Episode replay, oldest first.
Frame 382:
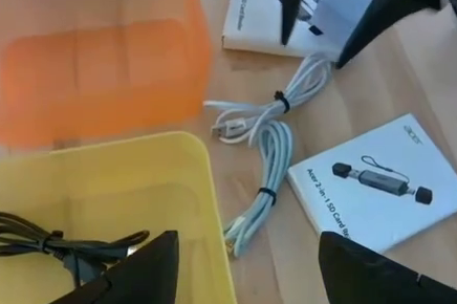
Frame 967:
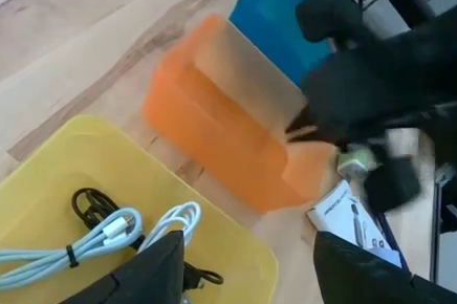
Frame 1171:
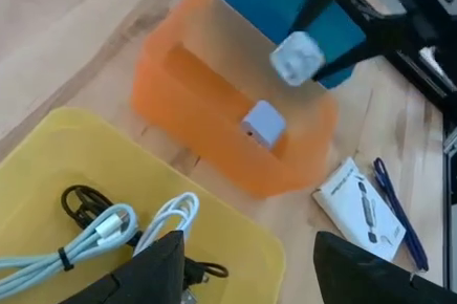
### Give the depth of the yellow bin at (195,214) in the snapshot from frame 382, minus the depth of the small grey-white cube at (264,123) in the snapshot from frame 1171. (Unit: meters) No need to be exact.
-0.10m

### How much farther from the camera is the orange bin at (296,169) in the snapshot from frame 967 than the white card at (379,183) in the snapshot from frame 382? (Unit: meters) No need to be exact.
0.15m

